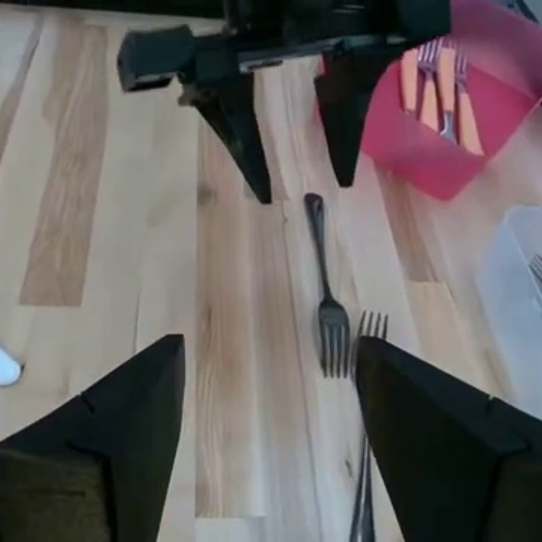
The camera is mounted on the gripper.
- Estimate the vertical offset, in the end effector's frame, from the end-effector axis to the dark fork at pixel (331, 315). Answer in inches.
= 4.1 down
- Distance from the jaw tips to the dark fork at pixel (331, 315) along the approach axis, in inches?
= 9.6
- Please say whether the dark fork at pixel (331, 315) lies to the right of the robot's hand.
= Yes
